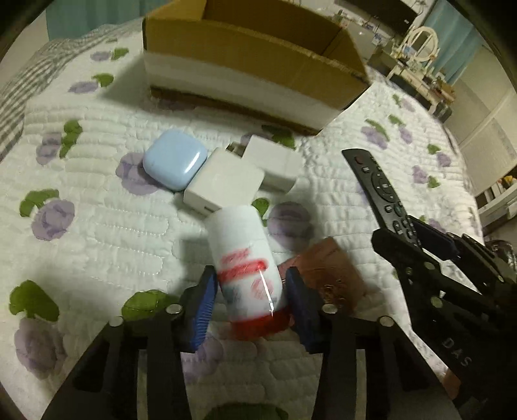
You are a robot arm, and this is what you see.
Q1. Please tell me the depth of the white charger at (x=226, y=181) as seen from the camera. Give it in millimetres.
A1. Approximately 149 millimetres.

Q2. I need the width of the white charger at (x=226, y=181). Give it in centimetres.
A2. Approximately 5 centimetres.

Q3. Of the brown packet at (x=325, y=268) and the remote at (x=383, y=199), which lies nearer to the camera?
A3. The remote.

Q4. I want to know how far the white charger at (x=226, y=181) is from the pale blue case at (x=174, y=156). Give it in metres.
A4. Approximately 0.05 metres.

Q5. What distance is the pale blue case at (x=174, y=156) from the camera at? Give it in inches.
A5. Approximately 6 inches.

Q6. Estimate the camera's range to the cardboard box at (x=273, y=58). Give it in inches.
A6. Approximately 5 inches.

